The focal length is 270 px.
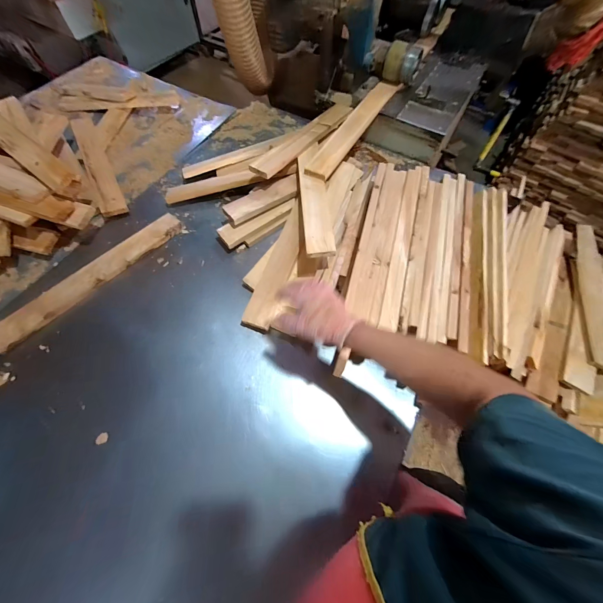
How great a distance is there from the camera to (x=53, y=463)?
55.5 cm

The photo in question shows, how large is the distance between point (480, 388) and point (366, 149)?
0.975 metres

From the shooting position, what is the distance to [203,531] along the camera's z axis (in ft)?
1.674

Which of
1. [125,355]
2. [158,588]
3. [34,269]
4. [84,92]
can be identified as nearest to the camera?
[158,588]

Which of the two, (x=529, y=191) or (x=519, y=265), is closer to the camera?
(x=519, y=265)

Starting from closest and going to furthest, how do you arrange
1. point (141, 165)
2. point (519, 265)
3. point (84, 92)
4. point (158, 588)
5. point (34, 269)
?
point (158, 588)
point (34, 269)
point (519, 265)
point (141, 165)
point (84, 92)

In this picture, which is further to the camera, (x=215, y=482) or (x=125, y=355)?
(x=125, y=355)

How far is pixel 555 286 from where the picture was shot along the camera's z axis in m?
0.845

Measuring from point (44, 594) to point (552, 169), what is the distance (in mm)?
2415

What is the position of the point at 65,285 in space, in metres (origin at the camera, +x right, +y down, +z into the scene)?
(-0.601, -0.040, 0.681)

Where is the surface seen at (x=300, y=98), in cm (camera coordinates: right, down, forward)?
(-0.3, -104.8, 138.1)

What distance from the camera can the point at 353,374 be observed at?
24.88 inches

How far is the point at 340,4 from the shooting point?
0.805 meters

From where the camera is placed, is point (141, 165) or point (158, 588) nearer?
point (158, 588)

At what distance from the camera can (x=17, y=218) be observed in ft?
2.249

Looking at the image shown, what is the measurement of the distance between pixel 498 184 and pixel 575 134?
1.198 ft

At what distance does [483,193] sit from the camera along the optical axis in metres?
0.738

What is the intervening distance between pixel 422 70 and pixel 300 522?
5.037 feet

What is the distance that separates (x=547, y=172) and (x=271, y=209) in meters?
1.667

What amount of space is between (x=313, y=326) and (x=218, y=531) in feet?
1.448

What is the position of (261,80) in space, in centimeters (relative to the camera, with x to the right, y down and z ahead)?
(-17.0, -94.0, 113.4)

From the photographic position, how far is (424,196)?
71.9cm

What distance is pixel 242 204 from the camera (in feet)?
2.538
